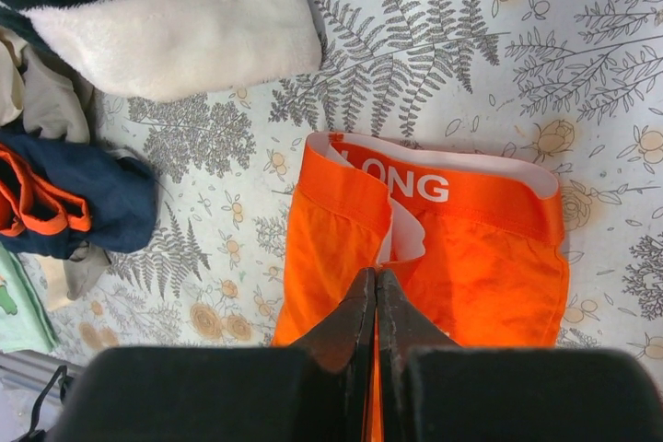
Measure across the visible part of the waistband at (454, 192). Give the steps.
Physical span ≈ 14.4 cm
Edges: (302, 168), (561, 210)
Apparent span = √((561 - 302)² + (210 - 168)²) = 262 px
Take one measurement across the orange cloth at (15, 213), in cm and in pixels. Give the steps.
Physical span ≈ 5.9 cm
Edges: (2, 234), (41, 177)
Apparent span = √((41 - 2)² + (234 - 177)²) = 69 px
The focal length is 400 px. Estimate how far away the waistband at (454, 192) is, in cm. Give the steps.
Depth = focal length · physical span / apparent span = 400 · 14.4 / 262 = 22.0 cm
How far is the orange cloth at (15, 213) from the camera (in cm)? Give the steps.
Depth = focal length · physical span / apparent span = 400 · 5.9 / 69 = 34.2 cm
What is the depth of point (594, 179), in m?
0.211
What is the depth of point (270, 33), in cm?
21.6
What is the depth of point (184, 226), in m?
0.349
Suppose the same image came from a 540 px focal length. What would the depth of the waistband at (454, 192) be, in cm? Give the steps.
Depth = focal length · physical span / apparent span = 540 · 14.4 / 262 = 29.7 cm
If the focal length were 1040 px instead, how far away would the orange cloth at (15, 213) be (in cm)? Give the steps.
Depth = focal length · physical span / apparent span = 1040 · 5.9 / 69 = 88.9 cm
